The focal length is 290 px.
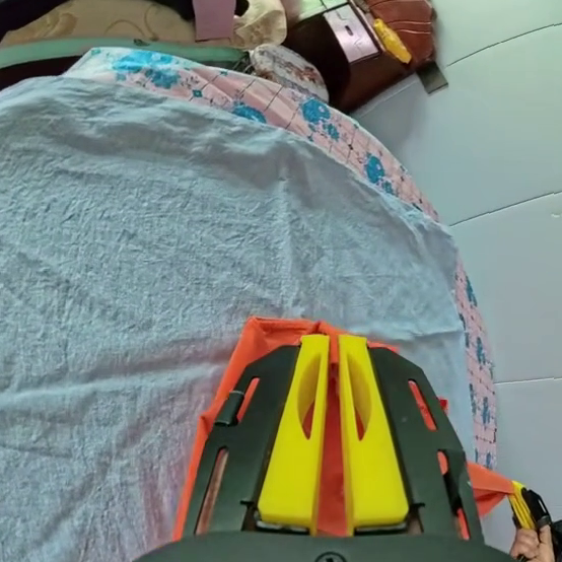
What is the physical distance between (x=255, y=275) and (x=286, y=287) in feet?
0.136

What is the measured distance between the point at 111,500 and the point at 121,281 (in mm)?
176

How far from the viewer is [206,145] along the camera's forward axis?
0.997 ft

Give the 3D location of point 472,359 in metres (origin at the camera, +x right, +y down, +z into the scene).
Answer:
(0.535, 0.204, 0.662)

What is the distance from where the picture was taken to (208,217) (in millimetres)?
293

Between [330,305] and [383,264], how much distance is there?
0.544 feet

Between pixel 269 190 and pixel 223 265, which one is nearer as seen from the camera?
pixel 223 265

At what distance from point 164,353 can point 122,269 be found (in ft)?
0.263

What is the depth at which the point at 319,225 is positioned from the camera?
1.281 ft

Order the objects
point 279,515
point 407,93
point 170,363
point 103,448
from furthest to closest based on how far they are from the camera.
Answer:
point 407,93
point 170,363
point 103,448
point 279,515

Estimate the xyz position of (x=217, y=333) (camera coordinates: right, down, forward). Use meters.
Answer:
(-0.060, 0.047, 0.264)

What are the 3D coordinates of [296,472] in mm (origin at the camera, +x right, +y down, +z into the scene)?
(3, 47, 61)

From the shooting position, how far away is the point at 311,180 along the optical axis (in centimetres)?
39.0

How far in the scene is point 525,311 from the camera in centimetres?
68.9

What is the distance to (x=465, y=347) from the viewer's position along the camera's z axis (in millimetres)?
614

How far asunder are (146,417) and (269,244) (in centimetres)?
21.6

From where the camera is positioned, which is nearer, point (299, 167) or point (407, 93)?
point (299, 167)

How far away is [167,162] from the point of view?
280mm

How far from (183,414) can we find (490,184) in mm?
1014

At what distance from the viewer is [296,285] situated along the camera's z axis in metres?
0.337

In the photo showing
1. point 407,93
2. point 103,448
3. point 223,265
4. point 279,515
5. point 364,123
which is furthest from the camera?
point 364,123

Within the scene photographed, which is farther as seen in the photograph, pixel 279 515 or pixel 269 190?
pixel 269 190

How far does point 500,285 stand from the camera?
2.485 ft
